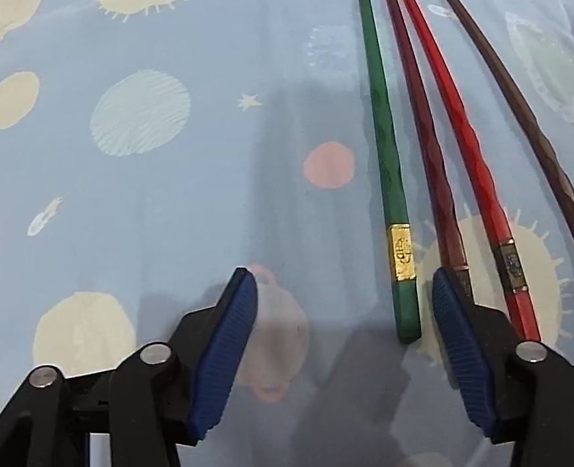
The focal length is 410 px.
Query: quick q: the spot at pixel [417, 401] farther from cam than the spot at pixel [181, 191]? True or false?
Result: false
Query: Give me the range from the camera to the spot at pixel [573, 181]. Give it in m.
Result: Maybe 0.141 m.
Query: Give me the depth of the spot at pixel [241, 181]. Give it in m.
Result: It's about 0.149 m away.
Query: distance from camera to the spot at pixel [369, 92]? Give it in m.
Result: 0.159 m, roughly.
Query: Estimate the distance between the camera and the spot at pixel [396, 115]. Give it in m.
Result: The depth is 0.155 m.
